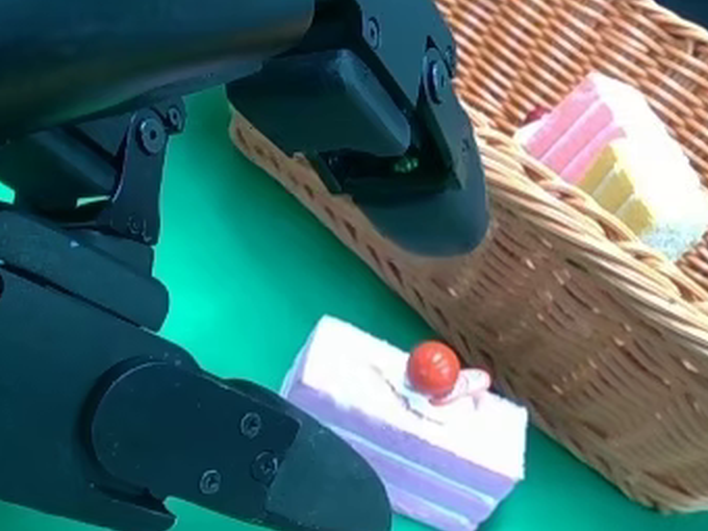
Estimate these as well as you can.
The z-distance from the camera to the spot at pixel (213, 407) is 11 centimeters.
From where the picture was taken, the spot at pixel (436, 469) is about 21 centimeters away.
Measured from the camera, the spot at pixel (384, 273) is 30 centimeters away.
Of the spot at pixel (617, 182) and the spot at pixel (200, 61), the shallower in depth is the spot at pixel (200, 61).
